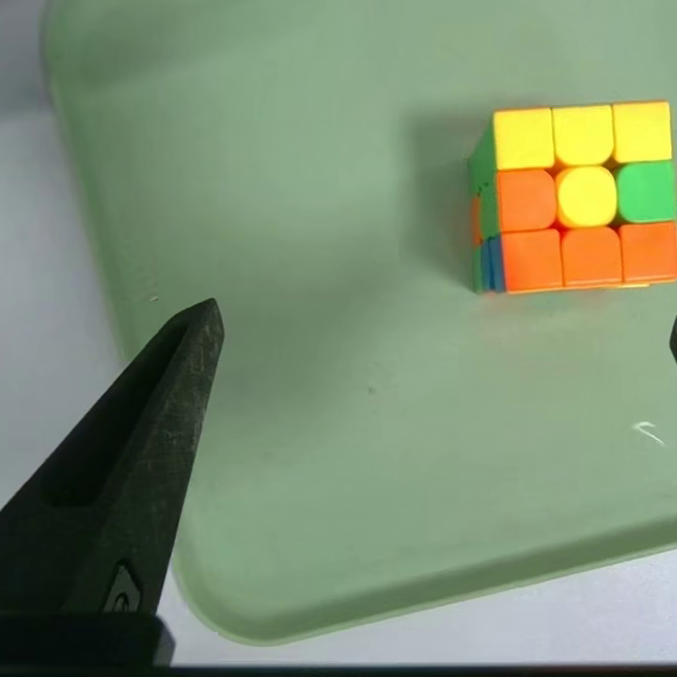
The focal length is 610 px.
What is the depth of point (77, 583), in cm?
6.5
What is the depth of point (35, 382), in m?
0.24
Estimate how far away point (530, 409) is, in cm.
24.5
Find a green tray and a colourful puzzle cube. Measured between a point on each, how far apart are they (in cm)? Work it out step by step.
Green tray: pixel (433, 468), depth ≈ 24.5 cm
Colourful puzzle cube: pixel (572, 163), depth ≈ 18.6 cm
Gap across the image ≈ 11.3 cm
Depth gap = 24.5 − 18.6 = 5.9 cm
Straight-line distance = √(gap across the image² + depth gap²) = √(11.3² + 5.9²) = 12.7 cm
